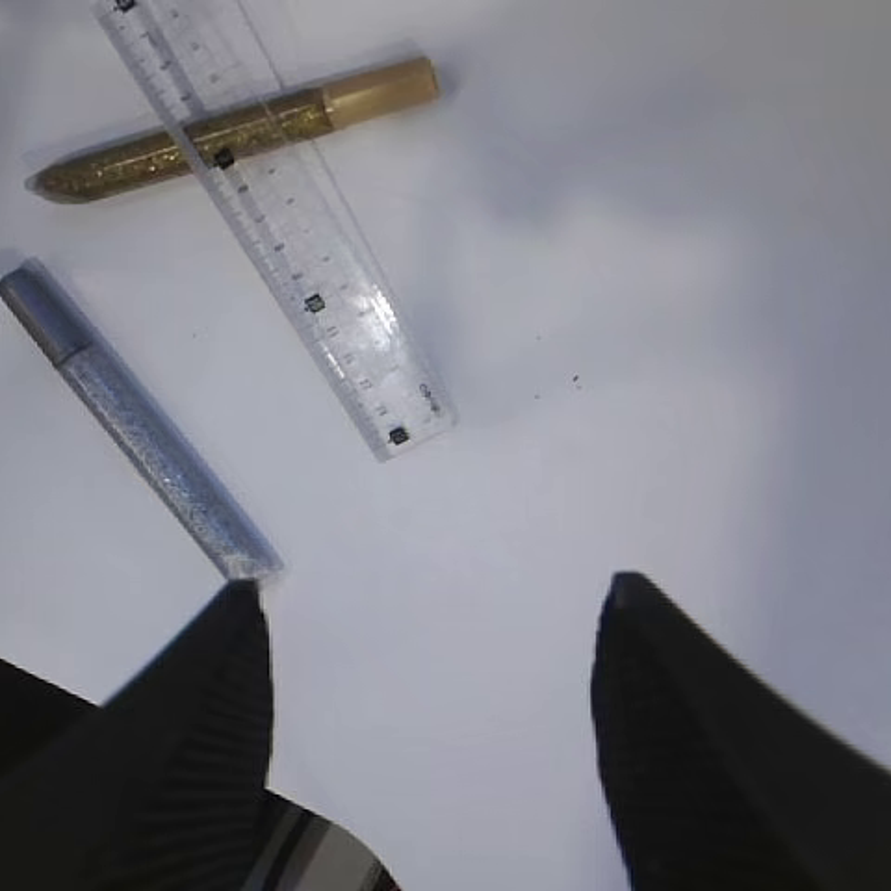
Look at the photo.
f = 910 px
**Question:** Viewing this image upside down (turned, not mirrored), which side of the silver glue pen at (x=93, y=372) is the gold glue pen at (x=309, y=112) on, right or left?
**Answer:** Left

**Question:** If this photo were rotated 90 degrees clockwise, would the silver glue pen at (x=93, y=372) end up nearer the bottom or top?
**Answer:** Top

